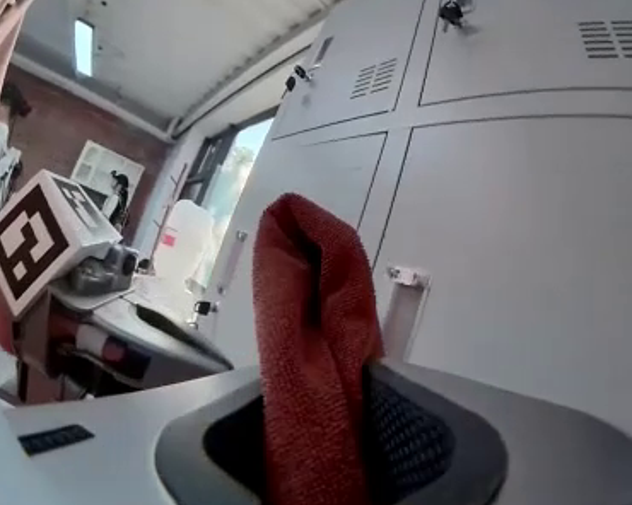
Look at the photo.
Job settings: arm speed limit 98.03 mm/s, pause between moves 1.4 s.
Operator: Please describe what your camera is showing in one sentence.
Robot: A red cloth sticks up at the bottom centre of the view, in front of tall grey lockers, with a cluttered work area and a window off to the left.
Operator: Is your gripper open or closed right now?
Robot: It appears to be closed around the fabric, though not fully shut.
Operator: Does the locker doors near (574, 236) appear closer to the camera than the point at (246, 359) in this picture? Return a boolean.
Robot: true
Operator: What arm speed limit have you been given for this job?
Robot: The arm speed limit is 98.03 mm/s.
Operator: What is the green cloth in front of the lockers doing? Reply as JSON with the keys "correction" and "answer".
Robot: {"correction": "The cloth is red, not green.", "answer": "The red cloth is sticking up at the bottom centre of the view."}
